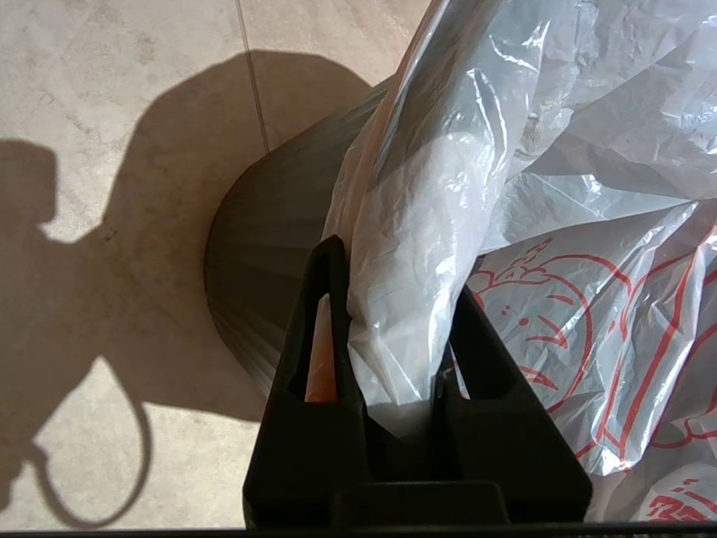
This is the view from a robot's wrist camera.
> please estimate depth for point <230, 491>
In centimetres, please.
37.6cm or so.
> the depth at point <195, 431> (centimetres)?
I'd estimate 36.0cm.
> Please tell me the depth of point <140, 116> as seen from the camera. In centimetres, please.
Around 32.5cm.
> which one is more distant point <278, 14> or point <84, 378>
My answer is point <278, 14>.
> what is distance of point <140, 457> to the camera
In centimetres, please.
34.1cm.
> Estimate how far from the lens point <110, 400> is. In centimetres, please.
It's roughly 32.9cm from the lens.
